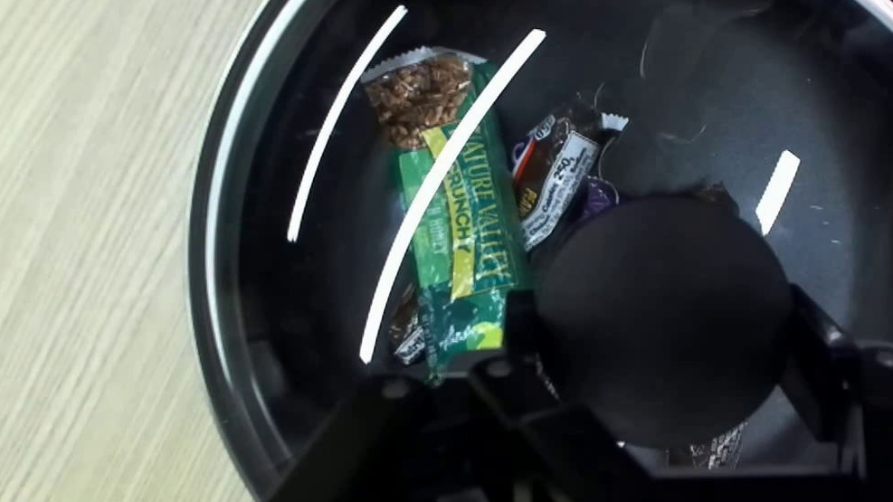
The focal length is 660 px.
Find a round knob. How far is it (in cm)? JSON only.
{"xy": [661, 317], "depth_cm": 14.6}
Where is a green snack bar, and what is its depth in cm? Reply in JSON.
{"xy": [468, 204], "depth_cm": 23.2}
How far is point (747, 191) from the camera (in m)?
0.267
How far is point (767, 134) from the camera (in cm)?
26.5
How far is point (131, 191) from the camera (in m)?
0.286
